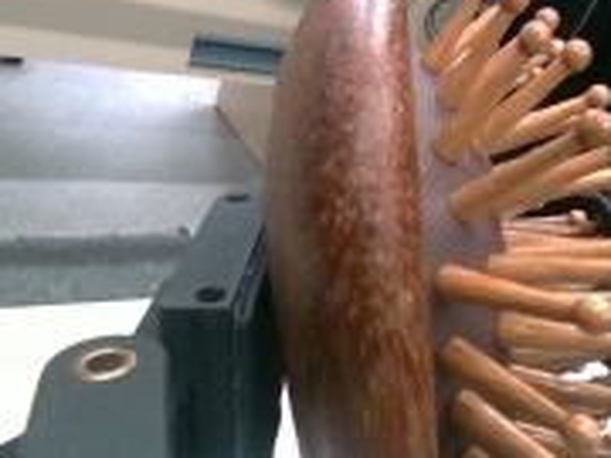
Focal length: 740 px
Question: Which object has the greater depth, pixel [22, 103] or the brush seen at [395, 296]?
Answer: pixel [22, 103]

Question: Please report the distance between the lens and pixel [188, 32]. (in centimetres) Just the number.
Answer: 136.7

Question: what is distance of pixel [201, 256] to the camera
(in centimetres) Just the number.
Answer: 9.1

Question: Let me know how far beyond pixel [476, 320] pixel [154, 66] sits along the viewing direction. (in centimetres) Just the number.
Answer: 130.2

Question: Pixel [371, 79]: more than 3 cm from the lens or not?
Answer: yes

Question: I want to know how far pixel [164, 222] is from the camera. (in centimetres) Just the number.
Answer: 157.8

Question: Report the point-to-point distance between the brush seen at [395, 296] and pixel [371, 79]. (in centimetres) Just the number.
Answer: 2.3

